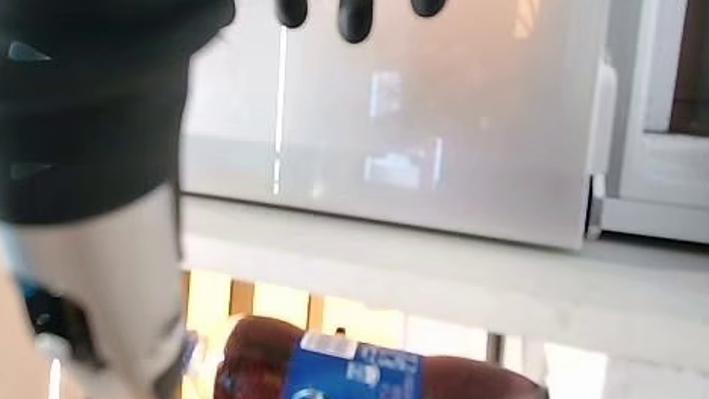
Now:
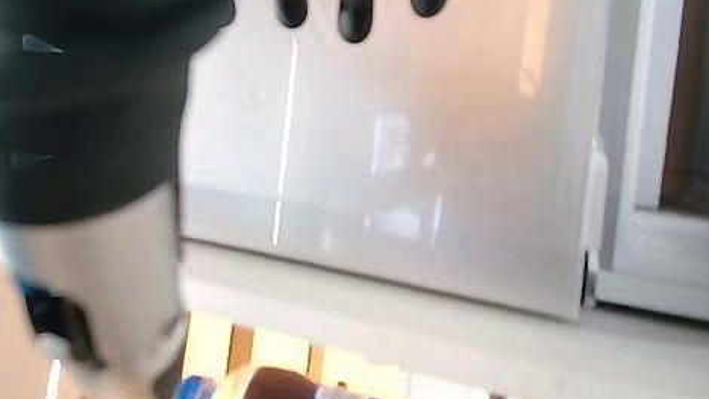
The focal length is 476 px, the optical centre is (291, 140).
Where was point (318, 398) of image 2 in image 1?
[304, 344]
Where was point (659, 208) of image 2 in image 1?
[670, 132]
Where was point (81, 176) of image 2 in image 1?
on the gripper
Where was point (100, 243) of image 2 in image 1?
on the gripper
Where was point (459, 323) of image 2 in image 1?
[453, 261]
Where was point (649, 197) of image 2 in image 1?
[658, 121]
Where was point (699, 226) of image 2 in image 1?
out of view
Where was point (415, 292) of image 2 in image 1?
[406, 231]
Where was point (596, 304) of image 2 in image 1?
[601, 233]
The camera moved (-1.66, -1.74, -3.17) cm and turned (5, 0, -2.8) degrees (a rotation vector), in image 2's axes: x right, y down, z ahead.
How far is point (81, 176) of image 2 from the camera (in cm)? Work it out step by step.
Same point in image 1: it moves with the camera, so can't triangulate
Depth by eye: about 6.7 cm
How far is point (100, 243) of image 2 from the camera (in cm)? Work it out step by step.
Same point in image 1: it moves with the camera, so can't triangulate
Depth by eye: about 7.3 cm
